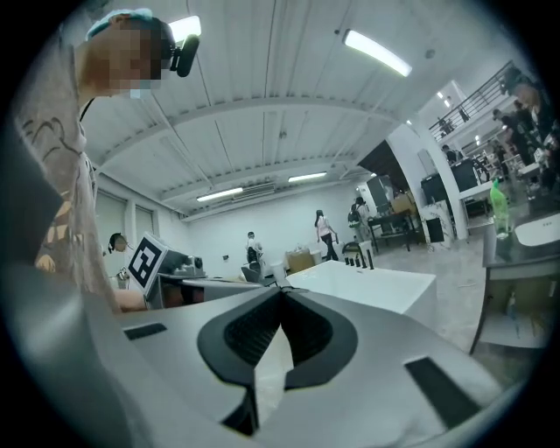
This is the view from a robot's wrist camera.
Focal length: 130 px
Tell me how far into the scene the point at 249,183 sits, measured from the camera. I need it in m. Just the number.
3.755
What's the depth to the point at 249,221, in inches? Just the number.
174.0
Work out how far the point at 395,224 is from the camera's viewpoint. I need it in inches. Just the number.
107.7
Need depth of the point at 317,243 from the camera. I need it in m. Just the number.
4.519
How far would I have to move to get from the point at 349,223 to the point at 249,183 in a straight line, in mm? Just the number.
3009
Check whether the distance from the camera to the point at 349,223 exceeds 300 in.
No
